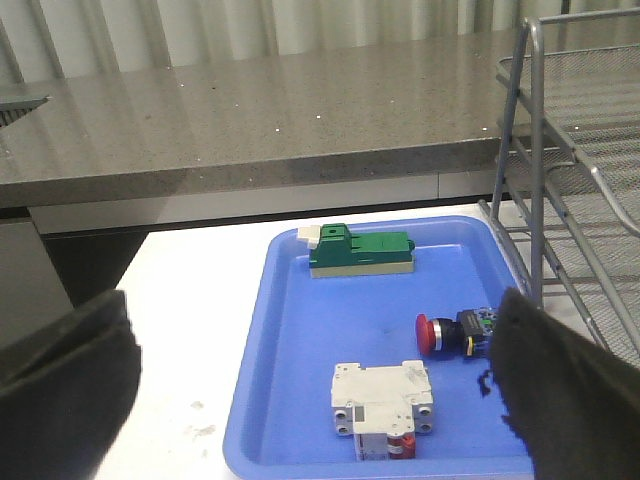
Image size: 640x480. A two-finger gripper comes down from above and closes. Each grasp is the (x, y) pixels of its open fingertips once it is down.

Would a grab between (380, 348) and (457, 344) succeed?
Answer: No

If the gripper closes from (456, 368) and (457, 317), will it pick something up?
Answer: Yes

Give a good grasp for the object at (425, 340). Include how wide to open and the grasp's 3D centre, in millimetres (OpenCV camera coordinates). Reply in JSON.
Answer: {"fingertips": [[409, 345], [487, 340]], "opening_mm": 68, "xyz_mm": [115, 110, 444]}

